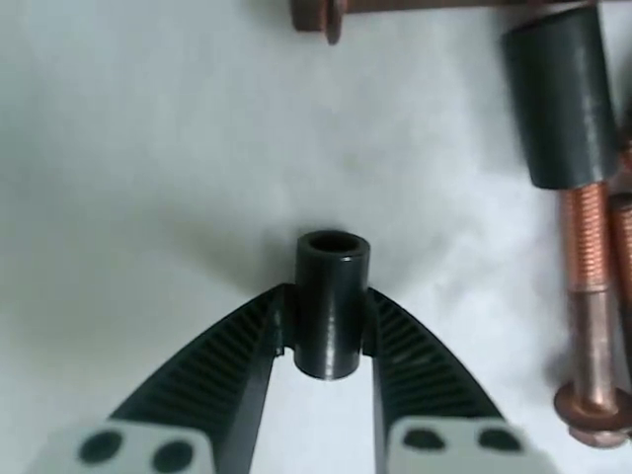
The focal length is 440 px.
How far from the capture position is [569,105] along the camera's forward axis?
88mm

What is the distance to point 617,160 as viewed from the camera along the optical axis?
0.302 feet

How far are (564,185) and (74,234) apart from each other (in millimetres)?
116

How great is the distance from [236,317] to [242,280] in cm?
1.0

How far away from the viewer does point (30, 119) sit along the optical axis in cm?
10.3

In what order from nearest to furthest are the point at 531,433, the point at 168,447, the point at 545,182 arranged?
the point at 168,447
the point at 545,182
the point at 531,433

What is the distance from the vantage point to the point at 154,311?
0.397 feet

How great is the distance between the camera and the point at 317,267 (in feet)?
0.355

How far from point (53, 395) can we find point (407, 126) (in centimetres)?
12.6

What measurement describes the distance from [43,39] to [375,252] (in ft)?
0.294

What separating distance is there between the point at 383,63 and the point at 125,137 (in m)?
0.062

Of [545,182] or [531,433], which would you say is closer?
[545,182]

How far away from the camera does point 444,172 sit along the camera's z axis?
0.349 feet

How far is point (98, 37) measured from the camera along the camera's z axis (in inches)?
3.80

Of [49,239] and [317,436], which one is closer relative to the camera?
[49,239]

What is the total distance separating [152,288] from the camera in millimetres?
119

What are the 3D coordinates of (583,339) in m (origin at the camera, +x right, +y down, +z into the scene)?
(0.066, 0.026, 0.114)

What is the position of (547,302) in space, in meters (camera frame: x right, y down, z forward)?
(0.059, 0.017, 0.119)

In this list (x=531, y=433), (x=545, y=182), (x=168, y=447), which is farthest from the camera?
(x=531, y=433)

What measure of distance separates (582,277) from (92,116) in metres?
0.123

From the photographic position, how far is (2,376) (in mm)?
129

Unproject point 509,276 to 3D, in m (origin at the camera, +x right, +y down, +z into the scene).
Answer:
(0.048, 0.010, 0.116)
